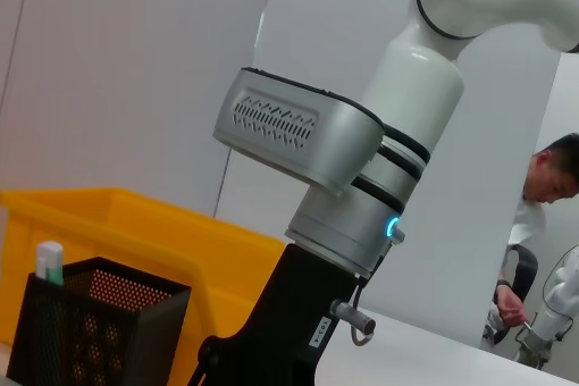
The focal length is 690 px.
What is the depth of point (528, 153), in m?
0.868
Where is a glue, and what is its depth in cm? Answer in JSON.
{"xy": [49, 262], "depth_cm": 39.8}
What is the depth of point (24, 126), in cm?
61.3
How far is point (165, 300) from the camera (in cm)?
41.4
